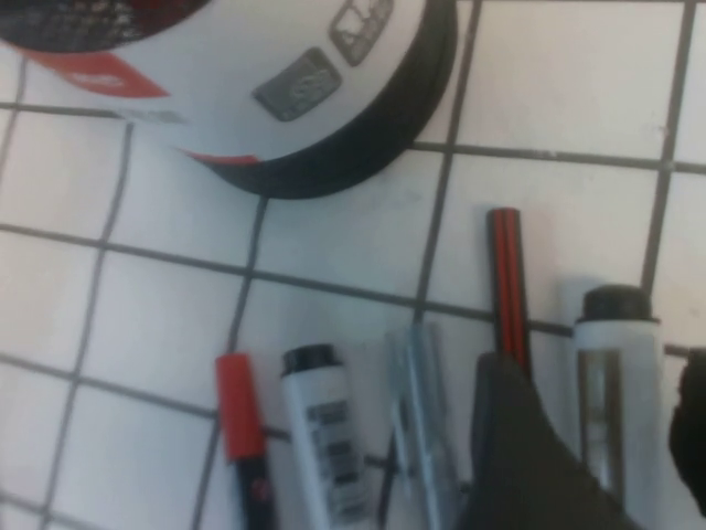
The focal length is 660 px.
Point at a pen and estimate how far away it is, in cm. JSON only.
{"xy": [244, 438], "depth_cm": 17.2}
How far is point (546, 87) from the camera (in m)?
0.169
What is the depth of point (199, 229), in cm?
19.9
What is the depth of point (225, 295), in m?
0.192
